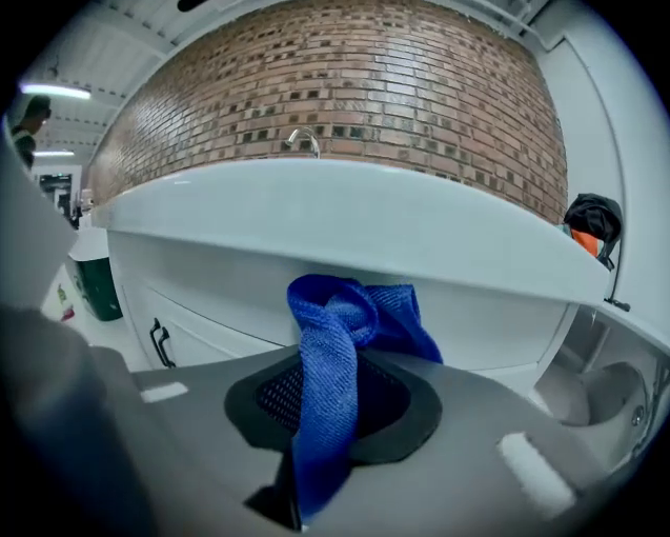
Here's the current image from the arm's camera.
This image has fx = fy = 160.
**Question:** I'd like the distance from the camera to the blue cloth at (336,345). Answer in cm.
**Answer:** 8.2

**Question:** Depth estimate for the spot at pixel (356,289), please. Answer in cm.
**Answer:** 9.9

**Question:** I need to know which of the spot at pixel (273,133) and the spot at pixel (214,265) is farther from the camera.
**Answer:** spot at pixel (273,133)

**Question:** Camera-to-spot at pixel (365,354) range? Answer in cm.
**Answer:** 8.3

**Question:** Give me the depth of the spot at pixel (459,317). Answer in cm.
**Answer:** 10.4

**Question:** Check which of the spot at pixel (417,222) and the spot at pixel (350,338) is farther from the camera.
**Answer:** spot at pixel (350,338)

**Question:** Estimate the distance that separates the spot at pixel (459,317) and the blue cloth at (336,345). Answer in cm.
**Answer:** 10.0

